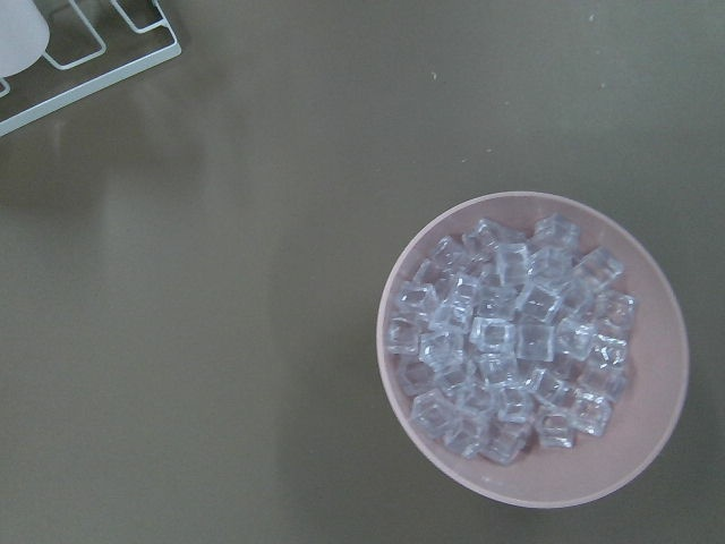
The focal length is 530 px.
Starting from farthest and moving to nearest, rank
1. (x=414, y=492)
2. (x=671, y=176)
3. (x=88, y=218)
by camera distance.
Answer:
(x=671, y=176) → (x=88, y=218) → (x=414, y=492)

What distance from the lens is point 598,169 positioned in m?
0.465

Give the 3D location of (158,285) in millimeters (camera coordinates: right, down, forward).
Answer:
(-166, 8, 426)

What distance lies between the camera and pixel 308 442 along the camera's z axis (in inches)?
16.00

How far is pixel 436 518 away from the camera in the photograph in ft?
1.310

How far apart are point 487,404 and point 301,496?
157 millimetres

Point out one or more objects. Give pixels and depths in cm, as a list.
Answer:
- pink bowl (534, 363): 37.0 cm

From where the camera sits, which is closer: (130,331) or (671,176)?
(130,331)

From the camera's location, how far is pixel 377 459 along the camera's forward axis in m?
0.406

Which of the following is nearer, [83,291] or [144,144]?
[83,291]

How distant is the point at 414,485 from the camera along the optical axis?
15.90 inches

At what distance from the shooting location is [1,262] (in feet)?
1.389

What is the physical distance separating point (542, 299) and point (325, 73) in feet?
0.897

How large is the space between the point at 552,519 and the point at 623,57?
0.411m

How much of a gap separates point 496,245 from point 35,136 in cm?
39.3

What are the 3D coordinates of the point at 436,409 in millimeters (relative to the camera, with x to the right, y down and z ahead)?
(50, 91, 355)

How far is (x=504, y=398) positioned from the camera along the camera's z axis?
367 millimetres

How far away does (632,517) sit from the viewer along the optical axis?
1.330 ft
